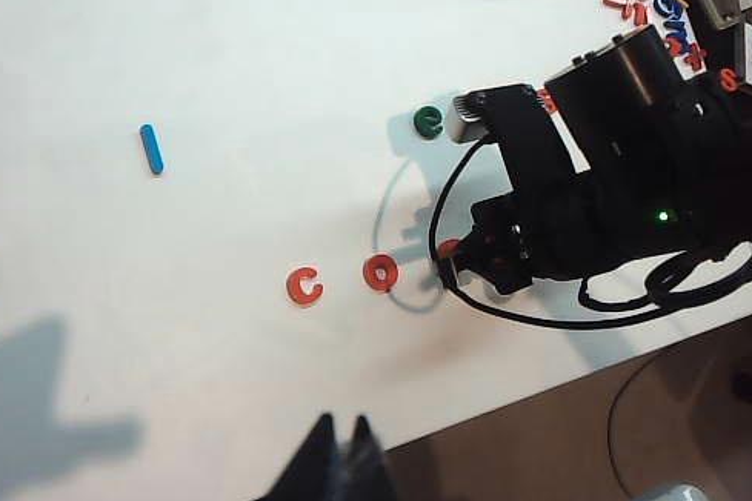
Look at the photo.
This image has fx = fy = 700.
Seen from the camera, the blue bar seen at (148, 137) lies at a depth of 44 cm.
From the hand's current position, the blue bar seen at (148, 137) is to the left.
